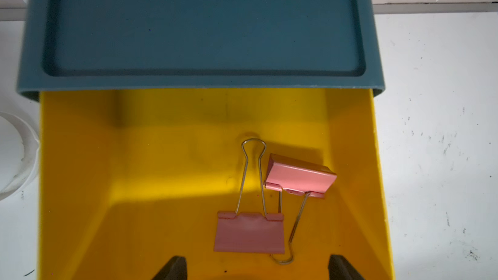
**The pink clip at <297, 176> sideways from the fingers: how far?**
1.2 in right.

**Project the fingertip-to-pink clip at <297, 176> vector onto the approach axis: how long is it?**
2.7 in.

